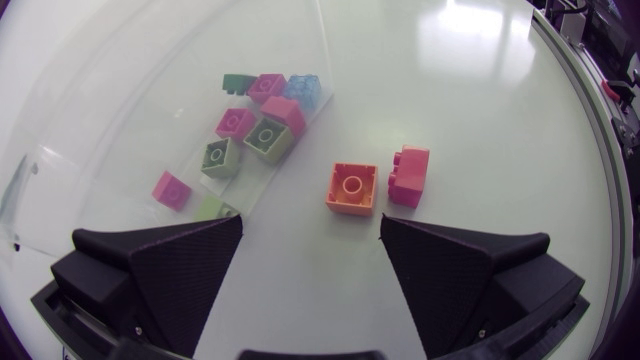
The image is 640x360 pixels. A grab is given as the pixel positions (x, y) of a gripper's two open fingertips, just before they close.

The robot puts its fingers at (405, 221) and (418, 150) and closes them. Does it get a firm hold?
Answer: Yes

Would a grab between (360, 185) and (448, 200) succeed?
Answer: Yes

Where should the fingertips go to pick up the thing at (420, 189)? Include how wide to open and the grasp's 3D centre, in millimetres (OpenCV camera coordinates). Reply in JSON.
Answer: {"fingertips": [[376, 184], [435, 182]], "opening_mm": 45, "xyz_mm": [70, 15, 154]}

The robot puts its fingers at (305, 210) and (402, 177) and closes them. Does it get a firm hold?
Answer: No

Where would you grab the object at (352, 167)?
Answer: [[342, 232], [373, 162]]

